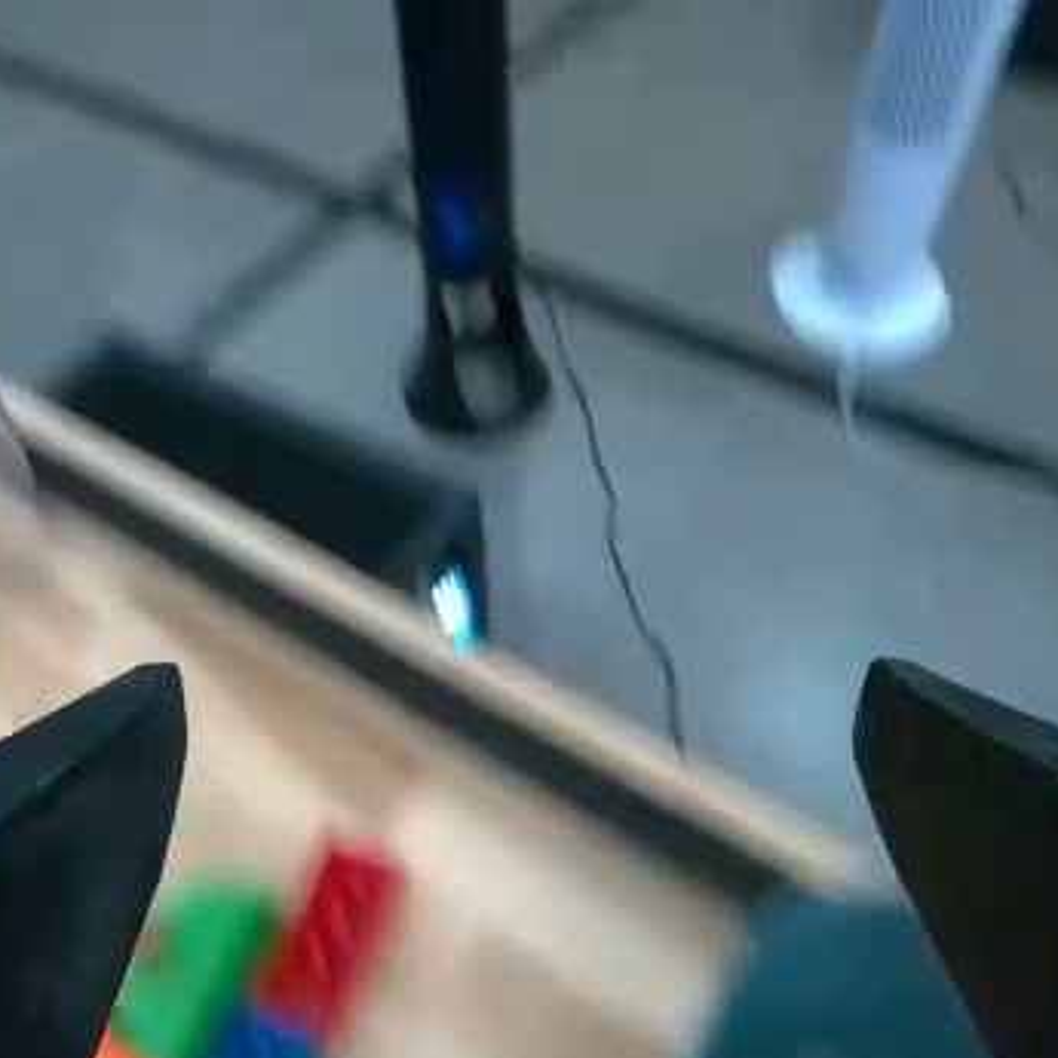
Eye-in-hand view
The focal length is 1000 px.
breadth of the red block at 314,976 = 3.0 cm
the green block at 185,992 ↔ the red block at 314,976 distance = 4.3 cm
